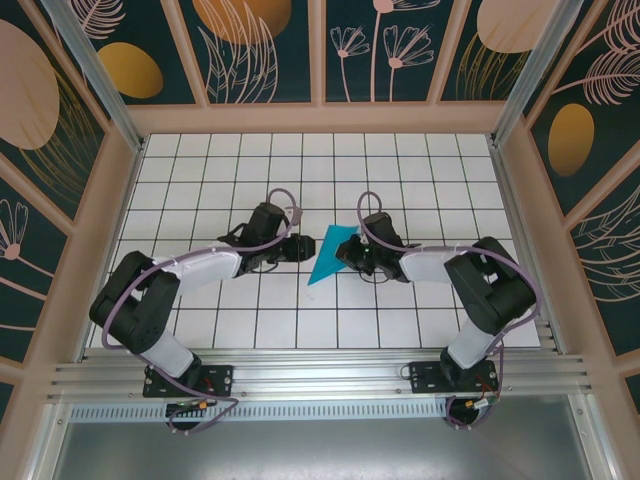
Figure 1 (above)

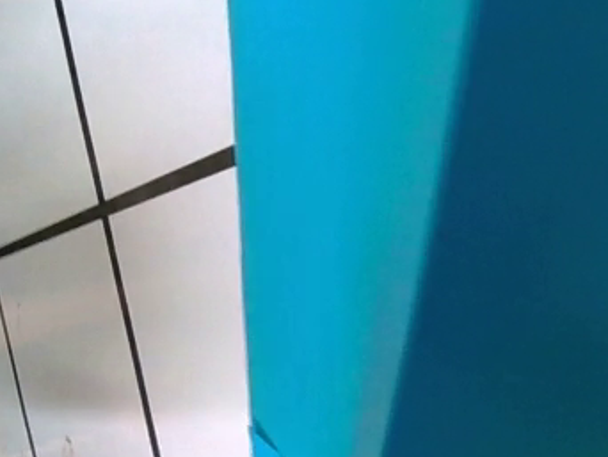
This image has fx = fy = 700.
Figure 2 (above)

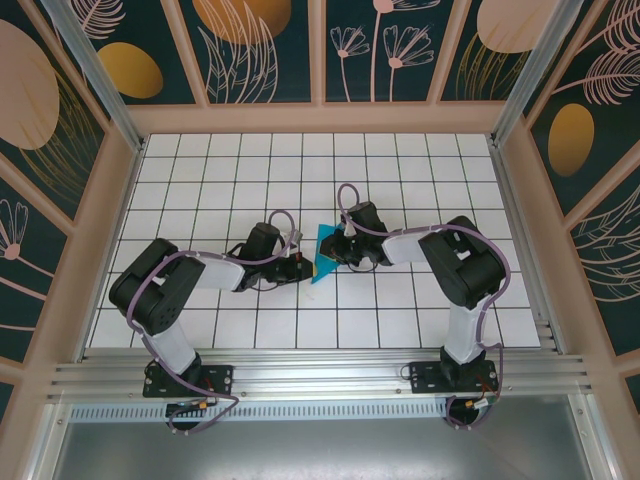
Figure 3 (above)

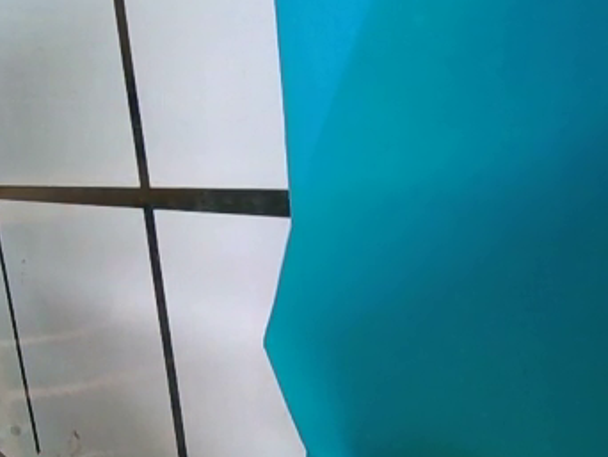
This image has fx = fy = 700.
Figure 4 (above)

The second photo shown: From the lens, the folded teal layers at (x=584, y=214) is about 8.3 centimetres away.
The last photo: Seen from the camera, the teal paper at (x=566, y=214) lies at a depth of 6.5 centimetres.
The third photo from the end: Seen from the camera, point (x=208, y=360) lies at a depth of 15.7 centimetres.
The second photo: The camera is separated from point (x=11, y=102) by 22.0 centimetres.
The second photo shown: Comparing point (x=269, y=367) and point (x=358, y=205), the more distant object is point (x=269, y=367).
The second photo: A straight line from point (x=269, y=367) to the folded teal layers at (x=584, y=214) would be 7.5 centimetres long.
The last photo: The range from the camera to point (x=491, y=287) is 7.3 centimetres.
